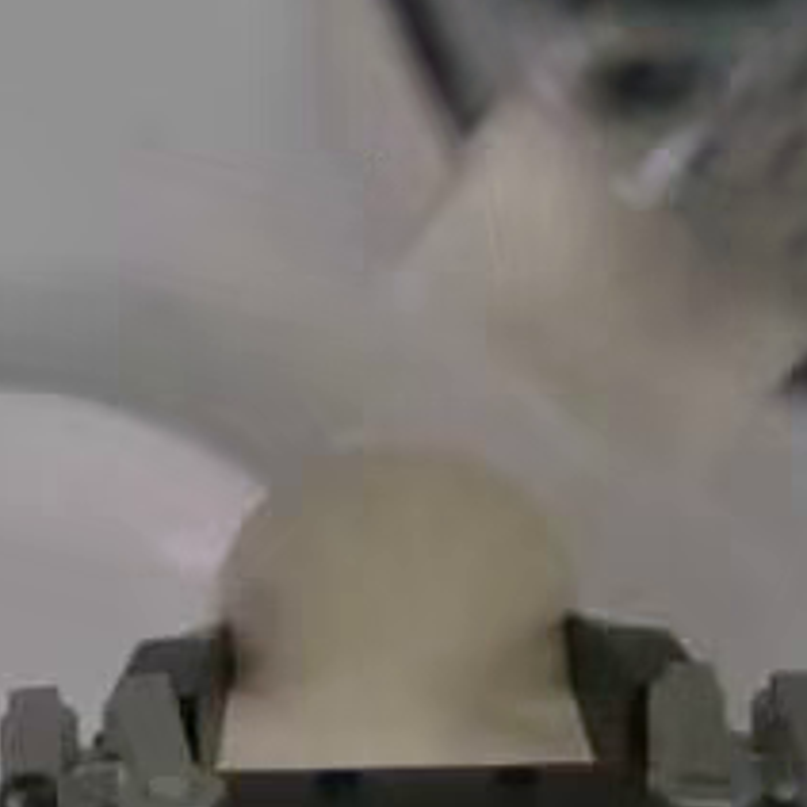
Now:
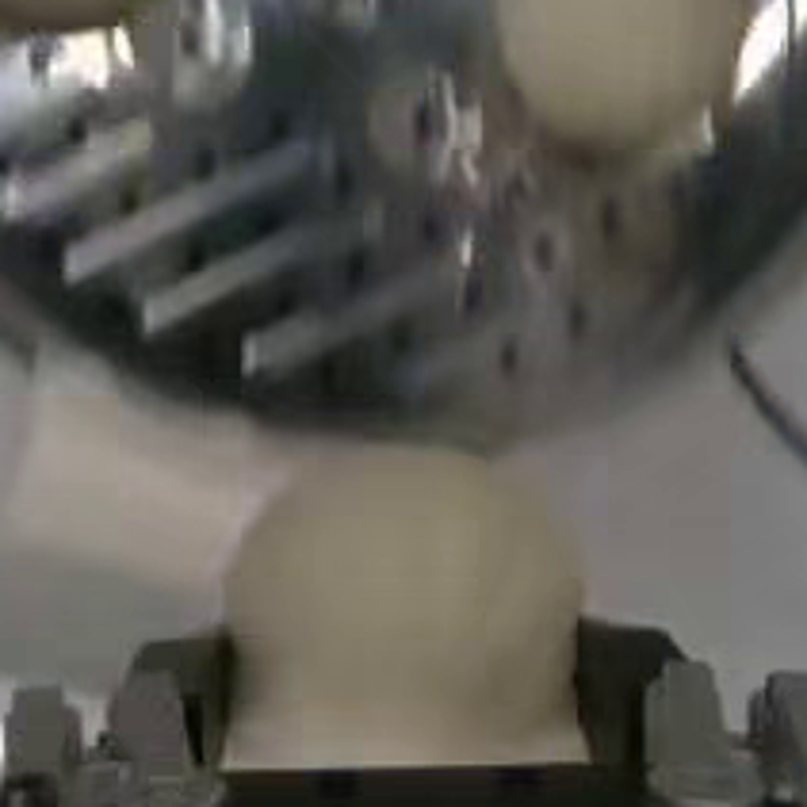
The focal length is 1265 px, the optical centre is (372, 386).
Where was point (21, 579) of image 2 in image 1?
[224, 358]
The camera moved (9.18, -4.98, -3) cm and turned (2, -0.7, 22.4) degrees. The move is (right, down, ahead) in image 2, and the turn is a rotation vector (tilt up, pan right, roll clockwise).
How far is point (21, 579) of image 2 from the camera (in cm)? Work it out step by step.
Match in image 1: (224, 358)
Lens distortion: small
With the camera's turn undone = (224, 358) rotated by (-2, 0.7, -22.4) degrees = (248, 457)
Parallax in x = 248 - 21 = 227 px
Pixels from centre = 248 - 372 = -124 px
Depth = (focal length * move right - pixels from centre * move ahead) / parallax = (1265 * 9.18 - (-124) * (-3)) / 227 = (11612.7 - 372) / 227 = 11240.7 / 227 = 49.5 cm
